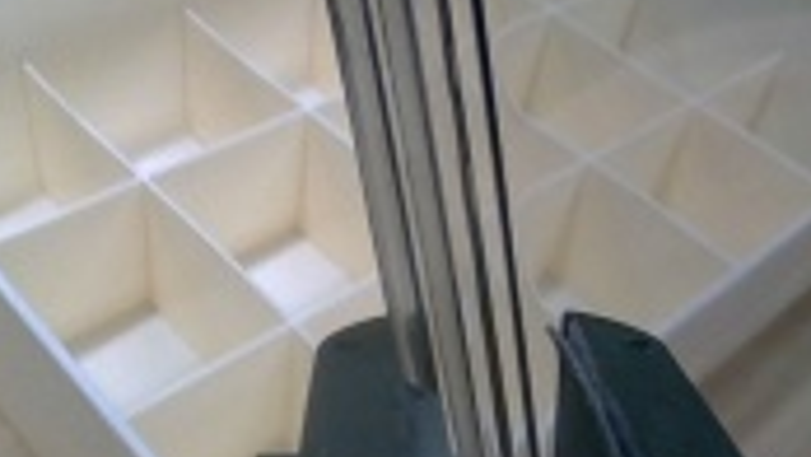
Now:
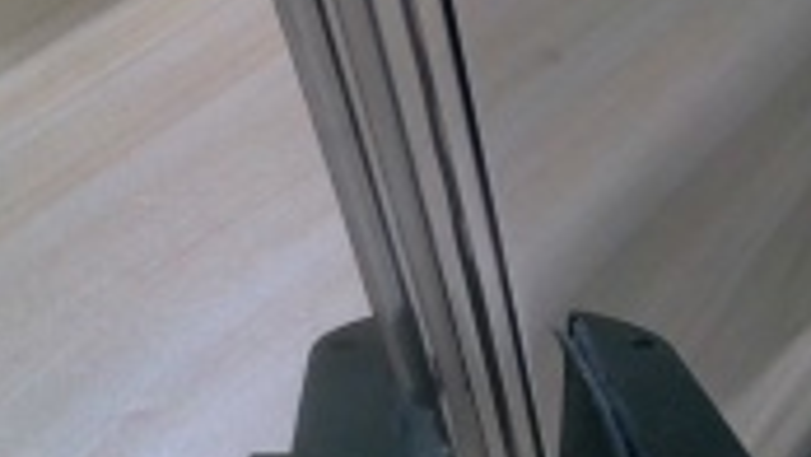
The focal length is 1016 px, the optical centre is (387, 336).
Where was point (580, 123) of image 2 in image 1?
out of view
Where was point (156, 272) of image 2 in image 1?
out of view
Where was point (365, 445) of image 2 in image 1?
on the gripper
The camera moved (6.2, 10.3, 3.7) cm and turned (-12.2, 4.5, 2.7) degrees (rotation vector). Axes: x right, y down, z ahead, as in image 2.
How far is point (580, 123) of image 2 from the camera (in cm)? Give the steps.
In image 1: out of view, so can't triangulate
Estimated depth ≈ 22.7 cm
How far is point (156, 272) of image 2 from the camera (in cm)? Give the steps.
In image 1: out of view, so can't triangulate
Estimated depth ≈ 18.8 cm
